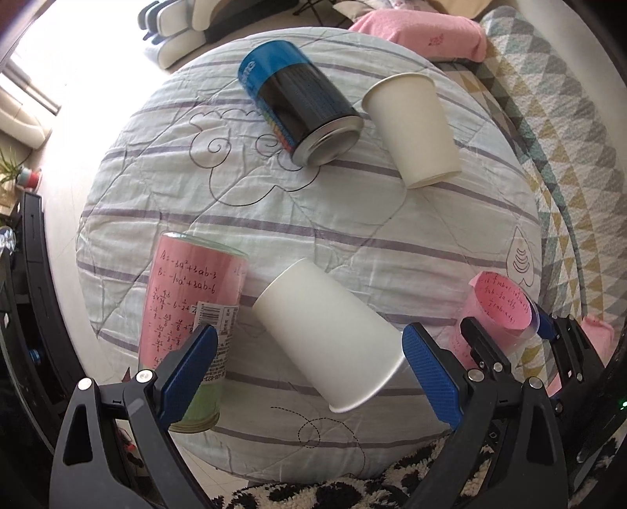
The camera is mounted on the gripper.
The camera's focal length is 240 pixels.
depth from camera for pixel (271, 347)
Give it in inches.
7.2 inches.

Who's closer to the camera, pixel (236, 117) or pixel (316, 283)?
Pixel (316, 283).

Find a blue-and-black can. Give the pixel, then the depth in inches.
(302, 106), 5.7 inches

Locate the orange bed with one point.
Orange bed not visible.

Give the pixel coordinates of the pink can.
(188, 313)

